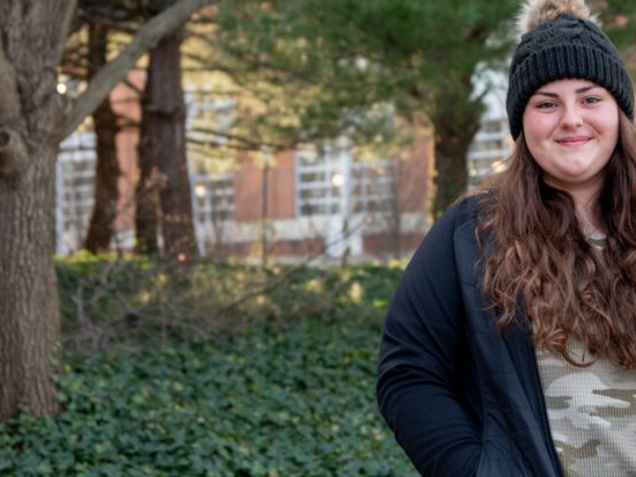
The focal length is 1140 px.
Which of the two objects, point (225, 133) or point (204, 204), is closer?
point (225, 133)

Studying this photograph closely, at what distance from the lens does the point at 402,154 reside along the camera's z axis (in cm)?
1827

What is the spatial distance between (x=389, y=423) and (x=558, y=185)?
0.64 m

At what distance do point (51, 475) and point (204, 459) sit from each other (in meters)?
0.83

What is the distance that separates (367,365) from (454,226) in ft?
23.0

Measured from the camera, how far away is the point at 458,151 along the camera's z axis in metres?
14.5

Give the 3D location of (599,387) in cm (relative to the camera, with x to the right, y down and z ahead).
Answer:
(56, 30, 227)

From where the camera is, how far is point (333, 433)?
23.8 ft

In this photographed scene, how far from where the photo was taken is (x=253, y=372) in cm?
869

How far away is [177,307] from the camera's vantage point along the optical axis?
9.59 m

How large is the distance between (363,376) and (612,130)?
22.1 ft

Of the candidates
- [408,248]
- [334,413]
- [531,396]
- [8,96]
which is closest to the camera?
[531,396]

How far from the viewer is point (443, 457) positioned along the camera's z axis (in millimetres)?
2250

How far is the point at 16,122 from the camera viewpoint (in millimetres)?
6508

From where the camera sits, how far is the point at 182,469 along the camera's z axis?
244 inches

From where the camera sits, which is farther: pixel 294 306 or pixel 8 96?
pixel 294 306

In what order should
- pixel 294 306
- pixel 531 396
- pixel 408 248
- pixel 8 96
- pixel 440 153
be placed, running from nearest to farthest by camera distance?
pixel 531 396 → pixel 8 96 → pixel 294 306 → pixel 440 153 → pixel 408 248

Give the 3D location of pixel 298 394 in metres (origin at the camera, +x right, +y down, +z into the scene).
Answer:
(-0.14, 1.13, 8.29)

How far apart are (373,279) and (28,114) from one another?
7549 mm

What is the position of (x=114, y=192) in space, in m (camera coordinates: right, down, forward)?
(-2.89, -0.65, 16.14)

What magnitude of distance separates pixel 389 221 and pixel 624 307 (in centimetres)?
1621

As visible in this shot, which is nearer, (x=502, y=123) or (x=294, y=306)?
(x=294, y=306)

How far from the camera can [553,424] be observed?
7.39ft
